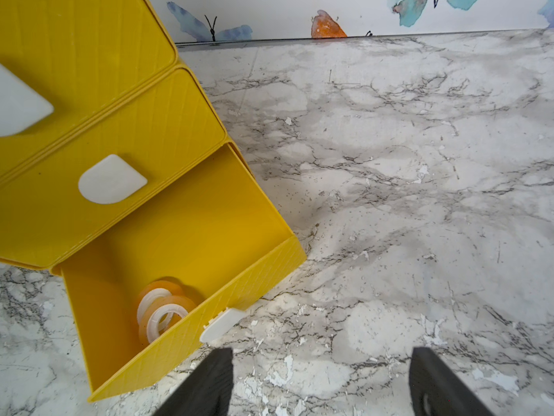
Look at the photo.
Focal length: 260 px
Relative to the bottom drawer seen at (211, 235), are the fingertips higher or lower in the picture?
lower
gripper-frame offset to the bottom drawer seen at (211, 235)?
left 116 mm, then down 62 mm, then forward 189 mm
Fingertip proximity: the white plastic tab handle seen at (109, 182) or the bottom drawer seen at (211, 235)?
white plastic tab handle
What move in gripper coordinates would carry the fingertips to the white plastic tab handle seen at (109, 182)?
left 152 mm, then up 22 mm, then forward 120 mm
